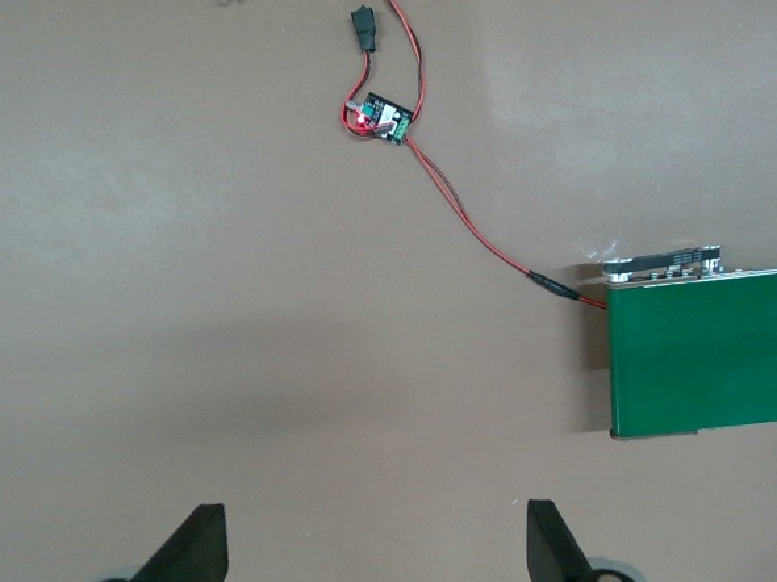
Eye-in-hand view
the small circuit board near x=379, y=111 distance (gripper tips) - 43 cm
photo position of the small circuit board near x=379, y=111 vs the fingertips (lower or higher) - higher
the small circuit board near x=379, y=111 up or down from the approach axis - up
